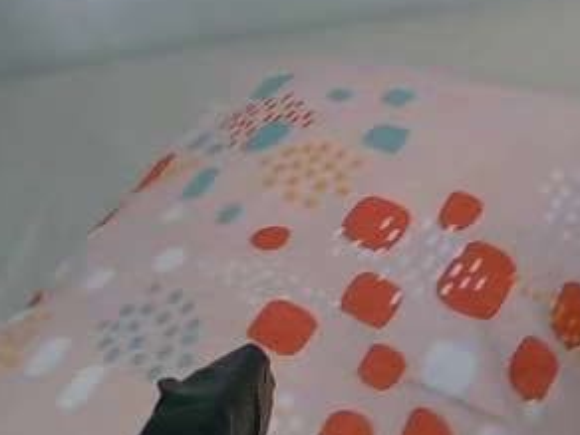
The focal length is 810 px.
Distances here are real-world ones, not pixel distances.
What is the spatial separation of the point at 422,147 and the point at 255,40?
0.579 m

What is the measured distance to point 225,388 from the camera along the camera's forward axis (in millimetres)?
92

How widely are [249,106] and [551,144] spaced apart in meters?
0.192

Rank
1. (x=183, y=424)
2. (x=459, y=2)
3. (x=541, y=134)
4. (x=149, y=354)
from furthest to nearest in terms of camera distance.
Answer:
1. (x=459, y=2)
2. (x=541, y=134)
3. (x=149, y=354)
4. (x=183, y=424)

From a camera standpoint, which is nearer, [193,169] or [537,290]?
[537,290]

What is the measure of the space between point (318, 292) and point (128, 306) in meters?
0.094

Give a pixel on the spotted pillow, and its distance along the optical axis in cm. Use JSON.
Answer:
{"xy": [394, 269], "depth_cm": 37.6}

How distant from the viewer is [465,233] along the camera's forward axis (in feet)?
1.281

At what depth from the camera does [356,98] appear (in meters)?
0.492

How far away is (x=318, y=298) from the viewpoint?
364 mm

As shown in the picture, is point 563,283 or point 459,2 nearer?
point 563,283

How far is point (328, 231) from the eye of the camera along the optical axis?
15.72 inches

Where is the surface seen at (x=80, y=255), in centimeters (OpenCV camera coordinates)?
(-12.0, 2.3, 48.2)

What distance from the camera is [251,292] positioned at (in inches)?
14.76

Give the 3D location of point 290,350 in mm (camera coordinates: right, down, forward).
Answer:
(1, 57, 343)

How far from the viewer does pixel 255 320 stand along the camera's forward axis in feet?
1.181

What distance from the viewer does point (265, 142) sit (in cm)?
47.6

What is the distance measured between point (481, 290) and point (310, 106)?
178mm
